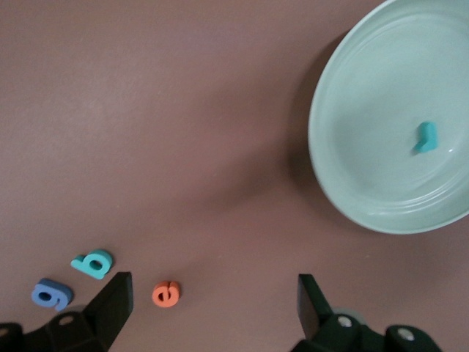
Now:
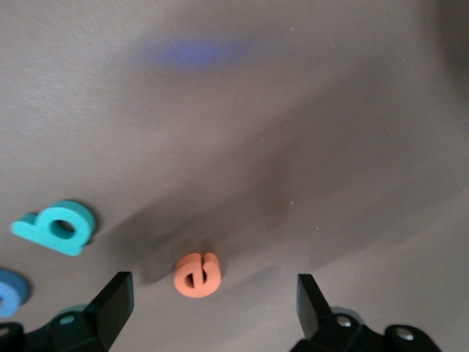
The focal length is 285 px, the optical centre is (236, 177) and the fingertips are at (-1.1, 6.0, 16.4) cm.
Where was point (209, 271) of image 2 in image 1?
[172, 292]
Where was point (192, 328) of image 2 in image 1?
[161, 326]
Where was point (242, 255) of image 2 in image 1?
[192, 284]
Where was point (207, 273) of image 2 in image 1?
[171, 293]
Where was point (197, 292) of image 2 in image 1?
[165, 304]
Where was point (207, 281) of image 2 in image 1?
[170, 298]
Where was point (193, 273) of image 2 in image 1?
[163, 292]
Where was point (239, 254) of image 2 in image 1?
[190, 283]
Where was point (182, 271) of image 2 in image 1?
[156, 291]
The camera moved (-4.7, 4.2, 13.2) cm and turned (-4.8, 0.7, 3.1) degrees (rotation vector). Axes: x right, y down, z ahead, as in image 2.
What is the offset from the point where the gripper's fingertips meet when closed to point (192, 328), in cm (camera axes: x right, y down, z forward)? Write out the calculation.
Match in image 1: (161, 326)
Lens distortion: small, but the shift is too small to rely on once the turn is undone
Estimated depth ≈ 17.8 cm
Right of the camera = (x - centre x) · depth / focal length = (192 - 236) · 17.8 / 285 = -2.7 cm
Down from the camera = (y - centre y) · depth / focal length = (328 - 177) · 17.8 / 285 = 9.4 cm
Offset = (right, down, depth) - fingertips = (-2.7, 9.4, 17.8) - (-1.1, 6.0, 16.4) = (-1.6, 3.4, 1.4) cm
Between the fingers? no
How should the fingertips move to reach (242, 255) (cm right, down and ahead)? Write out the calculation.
Match in image 1: (192, 284)
Lens distortion: small
With the camera's turn undone = (192, 284) rotated by (4.8, -0.7, -3.1) degrees = (195, 260)
Disparity in x = 195 - 242 = -47 px
Pixels from centre = 195 - 236 = -41 px
Depth = (focal length · move right - pixels from centre · move ahead) / disparity = (285 · (-4.7) - (-41) · 13.2) / (-47) = (-1339.5 - (-541.2)) / (-47) = -798.3 / (-47) = 17.0 cm
Right of the camera = (x - centre x) · depth / focal length = (242 - 236) · 17.0 / 285 = 0.4 cm
Down from the camera = (y - centre y) · depth / focal length = (255 - 177) · 17.0 / 285 = 4.7 cm
Offset = (right, down, depth) - fingertips = (0.4, 4.7, 17.0) - (-1.1, 6.0, 16.4) = (1.5, -1.3, 0.6) cm
Between the fingers? maybe
